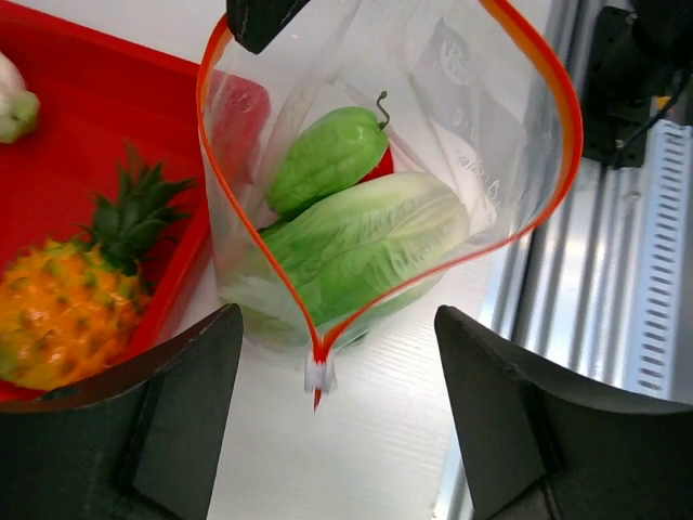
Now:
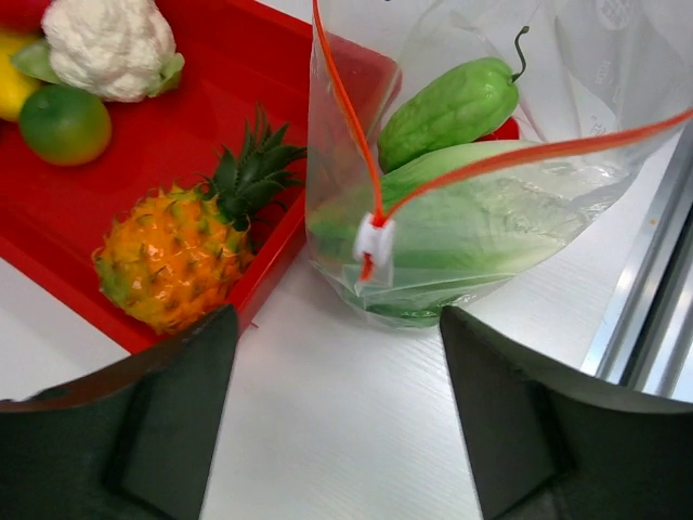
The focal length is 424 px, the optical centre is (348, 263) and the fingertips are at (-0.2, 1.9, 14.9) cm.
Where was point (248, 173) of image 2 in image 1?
[129, 216]
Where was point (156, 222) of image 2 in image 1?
[34, 284]
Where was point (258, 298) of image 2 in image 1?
[164, 336]
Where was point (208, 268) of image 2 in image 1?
[102, 320]
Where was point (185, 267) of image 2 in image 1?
[76, 324]
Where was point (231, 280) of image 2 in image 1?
[130, 326]
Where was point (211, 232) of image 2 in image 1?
[99, 283]
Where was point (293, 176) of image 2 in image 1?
[179, 209]
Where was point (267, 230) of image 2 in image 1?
[161, 266]
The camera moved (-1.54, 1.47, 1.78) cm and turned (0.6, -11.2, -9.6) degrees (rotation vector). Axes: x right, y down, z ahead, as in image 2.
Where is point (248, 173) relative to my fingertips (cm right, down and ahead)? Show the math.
Match in image 1: (129, 216)
Lens distortion: small
Corrected for the turn = (129, 216) rotated by (-0.6, 11.2, 9.6) degrees = (235, 197)
Parallax in y = 197 − 173 = 24 px
Pixels from centre = 197 − 263 = -66 px
Depth = (focal length × move down − pixels from centre × move ahead) / parallax = (424 × 1.47 − (-66) × 1.78) / 24 = (623.28 − (-117.48)) / 24 = 740.76 / 24 = 30.9 cm
Right of the camera = (x − centre x) × depth / focal length = (248 − 348) × 30.9 / 424 = -7.3 cm
Down from the camera = (y − centre y) × depth / focal length = (173 − 263) × 30.9 / 424 = -6.6 cm
From the fingertips = (right, down, depth) − fingertips = (-7.3, -6.6, 30.9) − (-0.2, 1.9, 14.9) = (-7.1, -8.5, 16.0) cm
Between the fingers? no
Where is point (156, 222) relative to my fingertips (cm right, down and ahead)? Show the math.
Match in image 1: (34, 284)
Lens distortion: small
Corrected for the turn = (34, 284) rotated by (-0.6, 11.2, 9.6) degrees = (148, 245)
Parallax in y = 245 − 222 = 23 px
Pixels from centre = 245 − 263 = -18 px
Depth = (focal length × move down − pixels from centre × move ahead) / parallax = (424 × 1.47 − (-18) × 1.78) / 23 = (623.28 − (-32.04)) / 23 = 655.32 / 23 = 28.5 cm
Right of the camera = (x − centre x) × depth / focal length = (156 − 348) × 28.5 / 424 = -12.9 cm
Down from the camera = (y − centre y) × depth / focal length = (222 − 263) × 28.5 / 424 = -2.8 cm
From the fingertips = (right, down, depth) − fingertips = (-12.9, -2.8, 28.5) − (-0.2, 1.9, 14.9) = (-12.7, -4.7, 13.6) cm
Between the fingers? no
